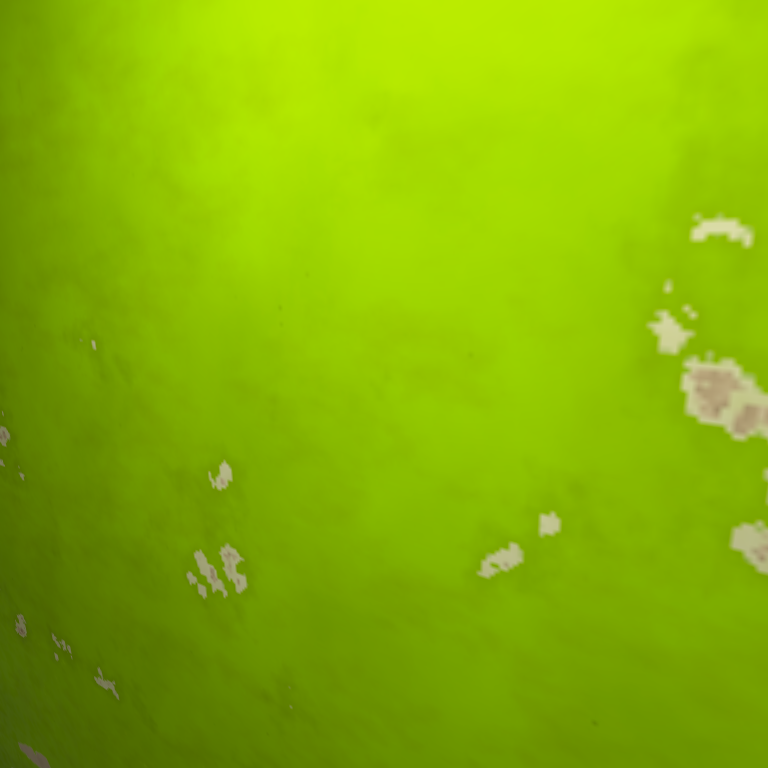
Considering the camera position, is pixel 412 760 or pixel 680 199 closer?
pixel 680 199

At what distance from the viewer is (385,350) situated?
57.5cm

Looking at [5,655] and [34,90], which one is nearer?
[34,90]

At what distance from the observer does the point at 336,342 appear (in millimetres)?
607

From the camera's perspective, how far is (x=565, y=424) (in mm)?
491

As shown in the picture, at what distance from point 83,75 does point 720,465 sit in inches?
33.64

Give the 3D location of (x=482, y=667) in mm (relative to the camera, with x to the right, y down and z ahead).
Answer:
(105, 301, 598)

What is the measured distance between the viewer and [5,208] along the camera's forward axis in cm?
91.1

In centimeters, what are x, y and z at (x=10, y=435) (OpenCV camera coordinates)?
(-71.9, 9.9, 108.4)

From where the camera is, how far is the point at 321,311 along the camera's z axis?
0.609 m

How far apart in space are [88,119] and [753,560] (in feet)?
2.928

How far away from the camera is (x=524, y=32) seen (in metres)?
0.439

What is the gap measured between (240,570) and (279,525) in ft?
0.401

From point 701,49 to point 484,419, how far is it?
324 millimetres

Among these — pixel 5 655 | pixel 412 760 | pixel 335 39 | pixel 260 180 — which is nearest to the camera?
pixel 335 39

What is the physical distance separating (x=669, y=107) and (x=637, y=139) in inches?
1.07

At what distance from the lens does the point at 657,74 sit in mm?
399

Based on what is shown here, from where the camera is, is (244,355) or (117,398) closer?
(244,355)

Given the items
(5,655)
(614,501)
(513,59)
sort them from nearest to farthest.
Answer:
1. (513,59)
2. (614,501)
3. (5,655)

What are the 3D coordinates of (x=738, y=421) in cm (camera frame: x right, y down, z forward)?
(26.4, 2.8, 41.9)

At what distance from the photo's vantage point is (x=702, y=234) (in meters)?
0.406

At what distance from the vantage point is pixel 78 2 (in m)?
0.708

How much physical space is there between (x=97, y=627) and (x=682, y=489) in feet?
3.486
